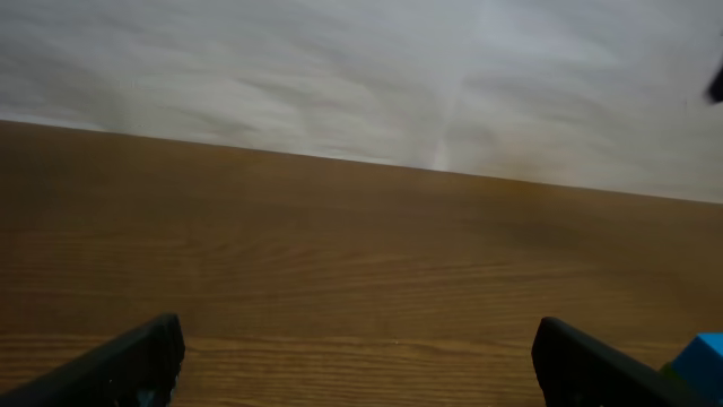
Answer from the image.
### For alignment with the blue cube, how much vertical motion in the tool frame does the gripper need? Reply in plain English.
Approximately 10.8 cm down.

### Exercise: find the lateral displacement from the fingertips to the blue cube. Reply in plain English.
Roughly 20.4 cm to the right.

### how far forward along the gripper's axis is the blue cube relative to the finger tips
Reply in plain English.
Still 9.5 cm.

